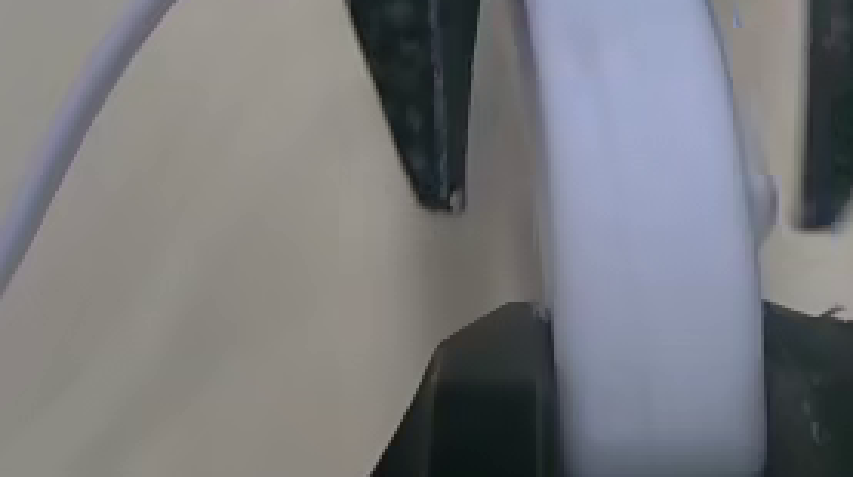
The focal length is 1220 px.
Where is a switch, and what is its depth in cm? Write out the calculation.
Pixel: (629, 195)
Edges: (538, 191), (746, 167)
Size in the image = sqrt((746 - 538)**2 + (191 - 167)**2) = 209 px
Actual size ~ 1.3 cm
Depth = focal length * actual size / size in the image = 1220 * 1.3 / 209 = 7.6 cm
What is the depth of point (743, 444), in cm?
7.4
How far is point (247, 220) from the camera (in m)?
0.195
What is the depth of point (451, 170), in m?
0.097
